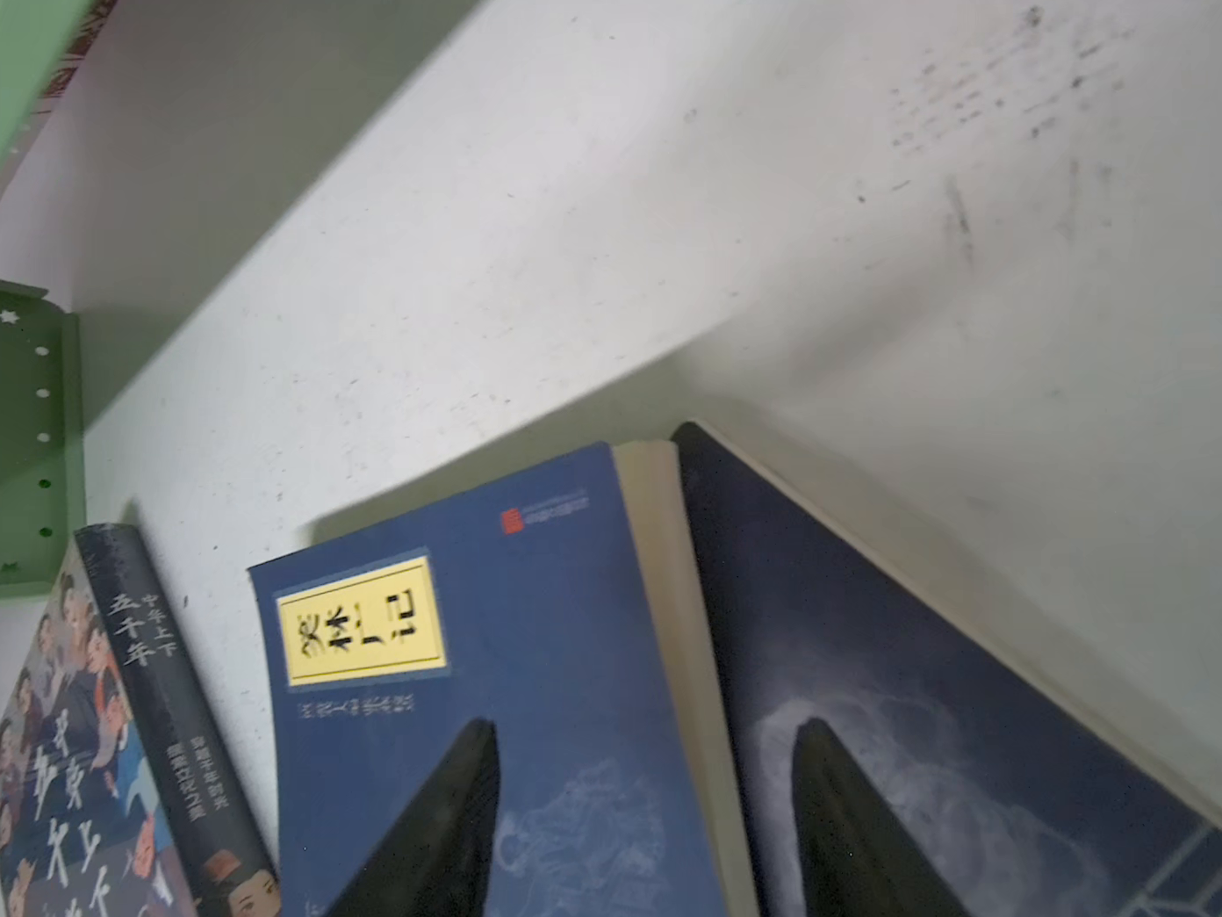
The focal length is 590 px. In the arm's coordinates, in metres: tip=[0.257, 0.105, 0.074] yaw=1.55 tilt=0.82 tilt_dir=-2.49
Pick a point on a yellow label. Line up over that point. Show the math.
Yellow label: pixel (358, 629)
Spot straight below the gripper: (756, 673)
Error right in the image ≈ -0.132 m
Error up in the image ≈ -0.003 m
Image right, in the arm's axes = (cos(yaw), sin(yaw)) = (cos(1.55), sin(1.55)) = (0.021, 1.000)
Image up, in the arm's axes = (-sin(yaw), cos(yaw)) = (-1.000, 0.021)
Move = error right × image right + error up × image up = -0.132 × (0.021, 1.000) + (-0.003) × (-1.000, 0.021) = (0.000, -0.132) m
Goal = tip + move = (0.257, 0.105) + (0.000, -0.132) = (0.257, -0.027) m
Length of the move = √(0.000² + (-0.132)²) = 0.132 m
Already lined up (within 0.02 m)? 0.132 ≥ 0.02, so no
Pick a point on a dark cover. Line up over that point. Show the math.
Dark cover: pixel (218, 841)
Spot straight below the gripper: (756, 673)
Error right in the image ≈ -0.226 m
Error up in the image ≈ -0.089 m
Image right, in the arm's axes = (cos(yaw), sin(yaw)) = (cos(1.55), sin(1.55)) = (0.021, 1.000)
Image up, in the arm's axes = (-sin(yaw), cos(yaw)) = (-1.000, 0.021)
Move = error right × image right + error up × image up = -0.226 × (0.021, 1.000) + (-0.089) × (-1.000, 0.021) = (0.084, -0.228) m
Goal = tip + move = (0.257, 0.105) + (0.084, -0.228) = (0.341, -0.123) m
Length of the move = √(0.084² + (-0.228)²) = 0.243 m
Already lined up (within 0.02 m)? 0.243 ≥ 0.02, so no
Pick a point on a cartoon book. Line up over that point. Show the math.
Cartoon book: pixel (124, 830)
Spot straight below the gripper: (756, 673)
Error right in the image ≈ -0.281 m
Error up in the image ≈ -0.094 m
Image right, in the arm's axes = (cos(yaw), sin(yaw)) = (cos(1.55), sin(1.55)) = (0.021, 1.000)
Image up, in the arm's axes = (-sin(yaw), cos(yaw)) = (-1.000, 0.021)
Move = error right × image right + error up × image up = -0.281 × (0.021, 1.000) + (-0.094) × (-1.000, 0.021) = (0.088, -0.283) m
Goal = tip + move = (0.257, 0.105) + (0.088, -0.283) = (0.345, -0.178) m
Length of the move = √(0.088² + (-0.283)²) = 0.296 m
Already lined up (within 0.02 m)? 0.296 ≥ 0.02, so no
